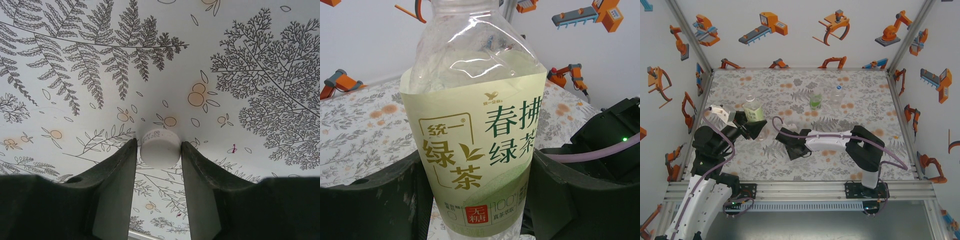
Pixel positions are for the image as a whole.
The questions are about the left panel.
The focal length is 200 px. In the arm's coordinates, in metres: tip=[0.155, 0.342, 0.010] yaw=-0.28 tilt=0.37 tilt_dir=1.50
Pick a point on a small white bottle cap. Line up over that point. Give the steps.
Small white bottle cap: at (160, 149)
Where the gripper would land: (158, 144)
Offset right in the picture ≈ 0.002 m
Offset up in the picture ≈ 0.004 m
Picture right, in the arm's axes = (cos(yaw), sin(yaw)) = (cos(-0.28), sin(-0.28)) = (0.961, -0.276)
Picture up, in the arm's axes = (-sin(yaw), cos(yaw)) = (0.276, 0.961)
Move = offset right · picture right + offset up · picture up = 0.002 · (0.961, -0.276) + 0.004 · (0.276, 0.961) = (0.003, 0.003) m
Goal = tip + move = (0.155, 0.342) + (0.003, 0.003) = (0.158, 0.345) m
Distance to move = √(0.003² + 0.003²) = 0.004 m
Lined up before the move (within 0.02 m)? 0.004 < 0.02, so yes
